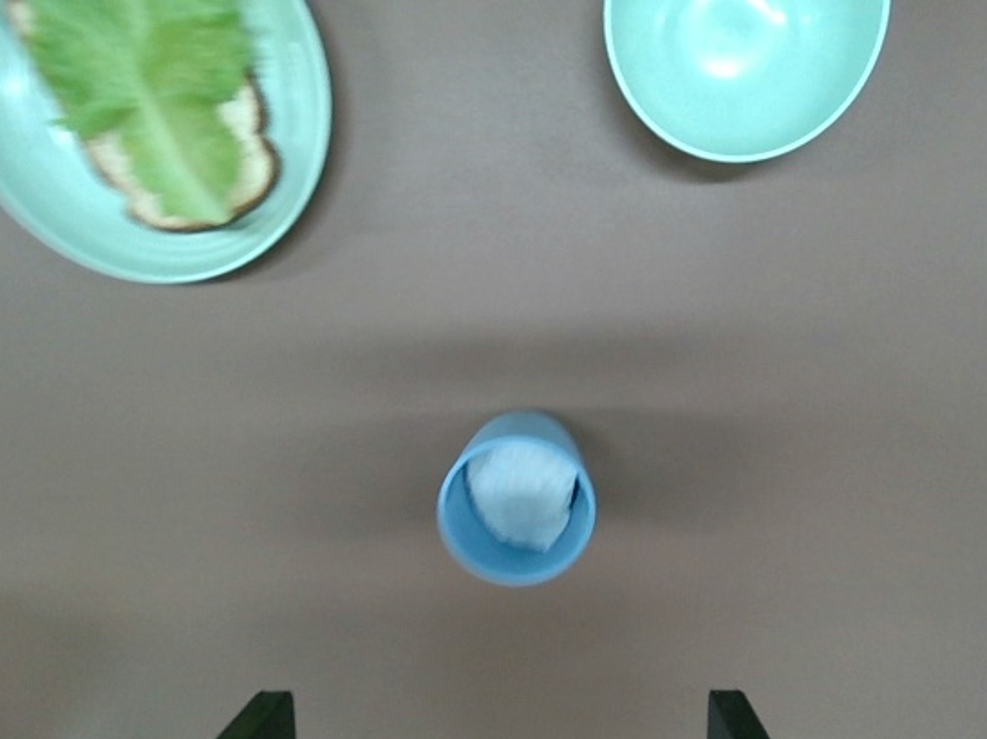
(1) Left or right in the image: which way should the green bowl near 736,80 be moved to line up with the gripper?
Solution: left
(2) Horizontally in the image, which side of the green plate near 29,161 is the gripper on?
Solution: right
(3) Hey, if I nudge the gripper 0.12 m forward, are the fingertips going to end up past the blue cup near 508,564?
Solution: no
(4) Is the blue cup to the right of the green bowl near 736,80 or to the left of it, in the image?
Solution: left
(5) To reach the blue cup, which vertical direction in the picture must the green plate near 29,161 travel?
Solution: down
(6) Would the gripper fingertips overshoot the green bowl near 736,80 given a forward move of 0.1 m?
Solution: no
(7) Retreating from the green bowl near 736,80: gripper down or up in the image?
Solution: down
